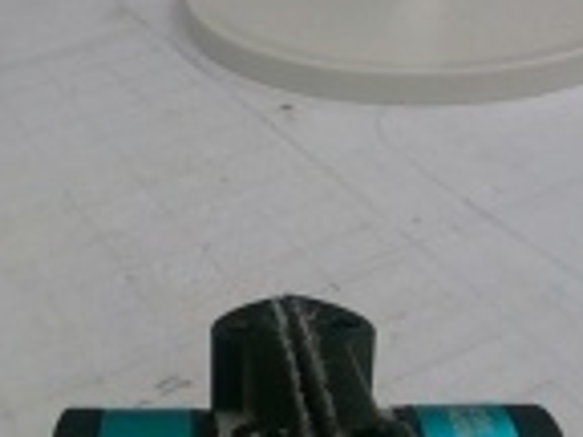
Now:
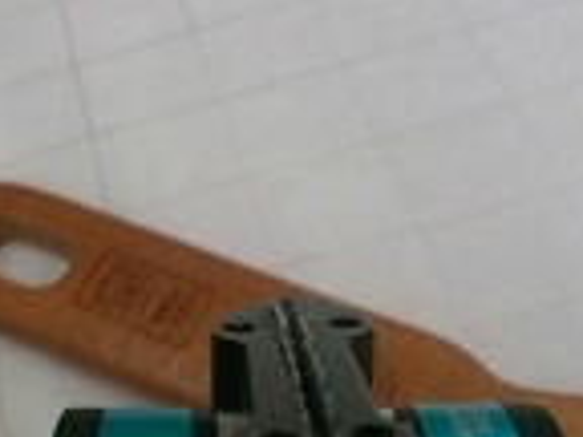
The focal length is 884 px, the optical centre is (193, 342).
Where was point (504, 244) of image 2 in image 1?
out of view
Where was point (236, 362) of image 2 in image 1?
on the gripper
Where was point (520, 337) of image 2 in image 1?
out of view
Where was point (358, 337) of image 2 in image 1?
on the gripper
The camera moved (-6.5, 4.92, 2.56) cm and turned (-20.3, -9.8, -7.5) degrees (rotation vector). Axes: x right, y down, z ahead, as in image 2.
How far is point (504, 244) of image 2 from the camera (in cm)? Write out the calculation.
In image 1: out of view, so can't triangulate
Depth ≈ 13.6 cm
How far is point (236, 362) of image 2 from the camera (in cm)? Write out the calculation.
In image 1: it moves with the camera, so can't triangulate
Depth ≈ 9.4 cm
